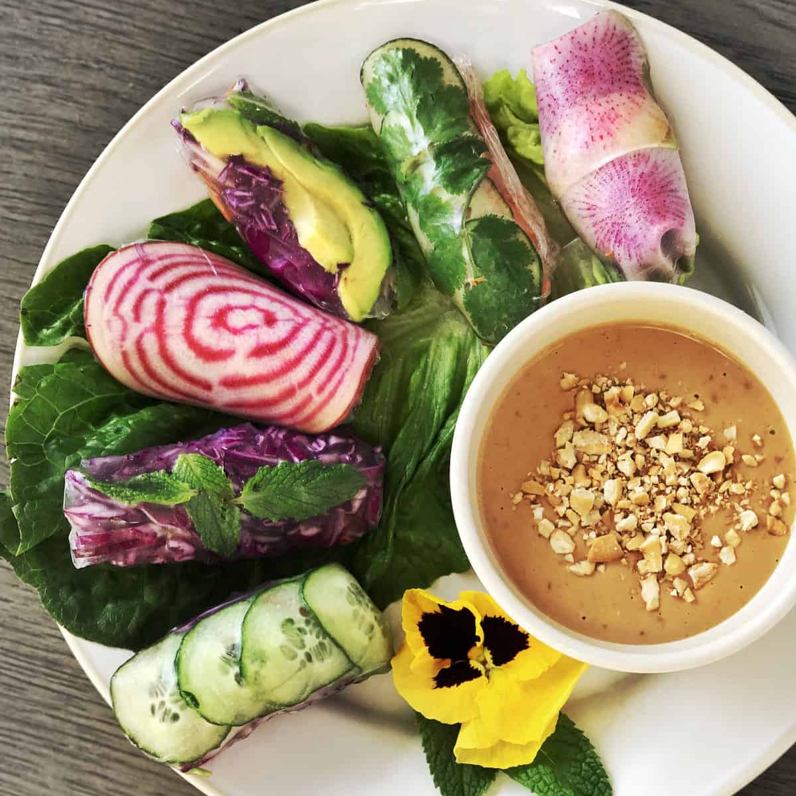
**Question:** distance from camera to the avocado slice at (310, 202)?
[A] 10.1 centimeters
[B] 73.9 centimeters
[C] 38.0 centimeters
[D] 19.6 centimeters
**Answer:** C

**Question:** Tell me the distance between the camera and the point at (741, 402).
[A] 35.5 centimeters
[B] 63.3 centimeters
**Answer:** A

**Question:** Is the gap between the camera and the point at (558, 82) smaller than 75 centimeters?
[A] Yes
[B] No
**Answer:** A

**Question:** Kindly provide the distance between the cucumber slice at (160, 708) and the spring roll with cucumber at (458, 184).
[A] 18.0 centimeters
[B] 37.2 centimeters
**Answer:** A

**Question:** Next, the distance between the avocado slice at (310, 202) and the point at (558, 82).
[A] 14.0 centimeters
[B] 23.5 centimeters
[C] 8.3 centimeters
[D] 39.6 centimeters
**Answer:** C

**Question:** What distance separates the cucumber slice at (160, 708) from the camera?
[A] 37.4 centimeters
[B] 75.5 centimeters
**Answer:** A

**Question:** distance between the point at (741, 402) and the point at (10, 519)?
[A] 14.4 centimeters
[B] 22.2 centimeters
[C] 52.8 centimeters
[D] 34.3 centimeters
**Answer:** B

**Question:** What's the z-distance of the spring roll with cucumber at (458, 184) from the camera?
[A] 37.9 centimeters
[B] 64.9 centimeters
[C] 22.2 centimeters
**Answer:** A

